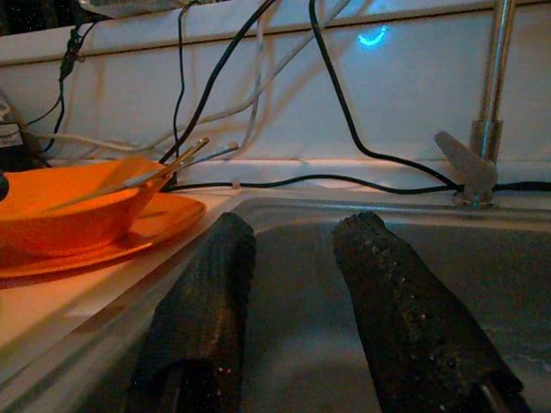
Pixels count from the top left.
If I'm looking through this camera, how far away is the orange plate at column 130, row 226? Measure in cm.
about 31.7 cm
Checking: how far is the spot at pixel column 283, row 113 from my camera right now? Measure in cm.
about 43.6 cm
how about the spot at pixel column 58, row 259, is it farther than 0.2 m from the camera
yes
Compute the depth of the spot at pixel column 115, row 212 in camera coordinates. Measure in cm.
about 27.3 cm
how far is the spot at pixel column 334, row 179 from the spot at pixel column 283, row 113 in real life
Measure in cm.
about 10.5 cm
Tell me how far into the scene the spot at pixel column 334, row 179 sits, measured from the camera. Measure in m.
about 0.436 m
